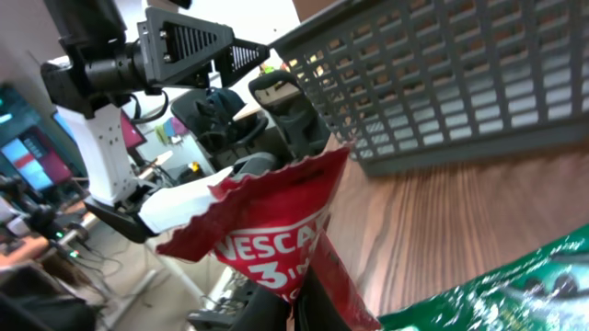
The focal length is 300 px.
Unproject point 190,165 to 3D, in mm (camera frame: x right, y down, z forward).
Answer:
(-1057, 3, 3107)

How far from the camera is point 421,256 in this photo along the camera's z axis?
34.2 centimetres

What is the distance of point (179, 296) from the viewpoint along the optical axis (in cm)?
188.2

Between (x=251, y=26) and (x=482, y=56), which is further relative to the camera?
(x=251, y=26)

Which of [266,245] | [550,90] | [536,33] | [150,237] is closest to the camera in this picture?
[266,245]

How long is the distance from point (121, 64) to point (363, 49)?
11.48 inches

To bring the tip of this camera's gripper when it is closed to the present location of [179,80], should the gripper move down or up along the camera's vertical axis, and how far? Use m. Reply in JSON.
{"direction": "up", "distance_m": 0.124}

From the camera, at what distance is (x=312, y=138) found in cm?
186.7

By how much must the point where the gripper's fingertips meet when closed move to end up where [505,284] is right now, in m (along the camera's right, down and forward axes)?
(0.187, 0.070, 0.163)

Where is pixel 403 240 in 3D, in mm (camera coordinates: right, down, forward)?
(140, 95, 373)

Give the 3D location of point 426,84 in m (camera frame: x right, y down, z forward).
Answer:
(0.174, -0.104, 0.384)

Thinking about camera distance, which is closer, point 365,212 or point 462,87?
point 462,87

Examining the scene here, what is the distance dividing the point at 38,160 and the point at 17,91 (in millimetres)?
1796

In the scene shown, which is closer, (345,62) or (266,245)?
(266,245)

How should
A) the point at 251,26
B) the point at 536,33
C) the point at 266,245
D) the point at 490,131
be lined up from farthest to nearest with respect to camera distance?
the point at 251,26
the point at 490,131
the point at 536,33
the point at 266,245

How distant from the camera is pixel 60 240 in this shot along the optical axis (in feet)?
3.542

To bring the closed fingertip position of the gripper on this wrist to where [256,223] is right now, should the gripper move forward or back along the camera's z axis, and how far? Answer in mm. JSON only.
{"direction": "back", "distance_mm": 25}

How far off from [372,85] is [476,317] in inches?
11.51

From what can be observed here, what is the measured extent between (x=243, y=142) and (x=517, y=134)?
214.9cm

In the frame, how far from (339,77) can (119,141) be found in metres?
0.347

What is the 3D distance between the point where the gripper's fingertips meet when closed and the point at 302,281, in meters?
0.022

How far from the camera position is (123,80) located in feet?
1.116

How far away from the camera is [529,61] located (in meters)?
0.325

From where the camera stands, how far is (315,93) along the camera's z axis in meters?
0.457

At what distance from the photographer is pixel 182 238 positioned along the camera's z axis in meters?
0.068

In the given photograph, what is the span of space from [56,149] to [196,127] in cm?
98.1

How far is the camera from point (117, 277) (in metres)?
2.483
